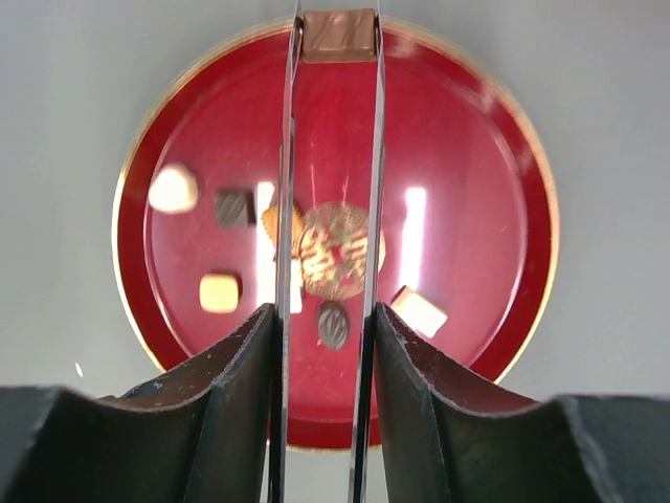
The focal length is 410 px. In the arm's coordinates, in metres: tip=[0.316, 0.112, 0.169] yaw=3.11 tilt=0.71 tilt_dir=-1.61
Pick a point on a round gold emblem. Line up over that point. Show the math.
Round gold emblem: at (333, 241)
Going straight down, the gripper lands at: (325, 248)
Error right in the picture ≈ 0.006 m
Error up in the picture ≈ 0.005 m
Picture right, in the arm's axes = (cos(yaw), sin(yaw)) = (cos(3.11), sin(3.11)) = (-1.000, 0.032)
Picture up, in the arm's axes = (-sin(yaw), cos(yaw)) = (-0.032, -1.000)
Move = error right × picture right + error up × picture up = 0.006 × (-1.000, 0.032) + 0.005 × (-0.032, -1.000) = (-0.006, -0.005) m
Target = tip + move = (0.316, 0.112) + (-0.006, -0.005) = (0.310, 0.107) m
Distance to move = √((-0.006)² + (-0.005)²) = 0.008 m
Lined up before the move (within 0.02 m)? 0.008 < 0.02, so yes
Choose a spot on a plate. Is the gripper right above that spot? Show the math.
Plate: at (471, 215)
Going straight down, the gripper lands at: (325, 248)
Error right in the picture ≈ 0.106 m
Error up in the picture ≈ 0.025 m
Picture right, in the arm's axes = (cos(yaw), sin(yaw)) = (cos(3.11), sin(3.11)) = (-1.000, 0.032)
Picture up, in the arm's axes = (-sin(yaw), cos(yaw)) = (-0.032, -1.000)
Move = error right × picture right + error up × picture up = 0.106 × (-1.000, 0.032) + 0.025 × (-0.032, -1.000) = (-0.107, -0.022) m
Target = tip + move = (0.316, 0.112) + (-0.107, -0.022) = (0.209, 0.090) m
Distance to move = √((-0.107)² + (-0.022)²) = 0.109 m
Lined up (within 0.02 m)? 0.109 ≥ 0.02, so no
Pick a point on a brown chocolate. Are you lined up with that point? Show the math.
Brown chocolate: at (336, 36)
Going straight down, the gripper lands at: (325, 248)
Error right in the picture ≈ 0.004 m
Error up in the picture ≈ 0.097 m
Picture right, in the arm's axes = (cos(yaw), sin(yaw)) = (cos(3.11), sin(3.11)) = (-1.000, 0.032)
Picture up, in the arm's axes = (-sin(yaw), cos(yaw)) = (-0.032, -1.000)
Move = error right × picture right + error up × picture up = 0.004 × (-1.000, 0.032) + 0.097 × (-0.032, -1.000) = (-0.007, -0.097) m
Target = tip + move = (0.316, 0.112) + (-0.007, -0.097) = (0.309, 0.015) m
Distance to move = √((-0.007)² + (-0.097)²) = 0.097 m
Lined up (within 0.02 m)? 0.097 ≥ 0.02, so no
